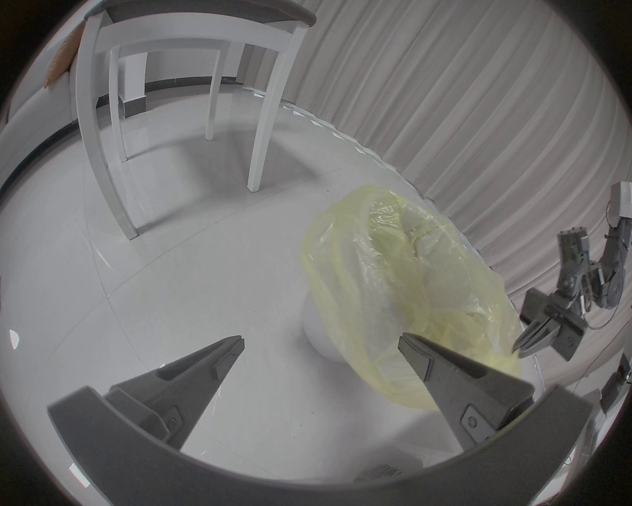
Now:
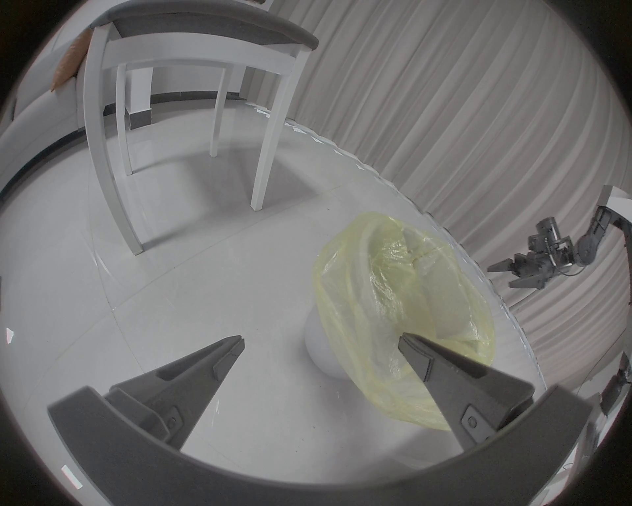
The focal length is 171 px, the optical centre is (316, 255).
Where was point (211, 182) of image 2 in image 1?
[207, 165]
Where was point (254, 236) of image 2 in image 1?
[251, 218]
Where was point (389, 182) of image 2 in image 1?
[390, 165]
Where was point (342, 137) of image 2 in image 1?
[341, 120]
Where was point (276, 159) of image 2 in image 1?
[273, 141]
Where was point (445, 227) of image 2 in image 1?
[447, 214]
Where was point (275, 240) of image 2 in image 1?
[272, 222]
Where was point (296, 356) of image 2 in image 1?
[294, 339]
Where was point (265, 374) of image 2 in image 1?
[262, 358]
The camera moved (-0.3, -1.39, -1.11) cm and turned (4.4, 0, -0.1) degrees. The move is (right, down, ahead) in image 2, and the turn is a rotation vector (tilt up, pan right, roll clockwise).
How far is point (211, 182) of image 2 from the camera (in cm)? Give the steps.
Same point in image 1: (207, 165)
Lens distortion: too large to triangulate
Depth ~ 47.8 cm
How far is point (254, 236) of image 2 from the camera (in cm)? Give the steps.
Same point in image 1: (251, 218)
Lens distortion: small
Corrected for the turn = (251, 218) rotated by (-4.4, 0, 0.1) degrees = (252, 231)
Shift in y = 231 - 236 = -5 px, too small to triangulate
Depth ~ 42.5 cm
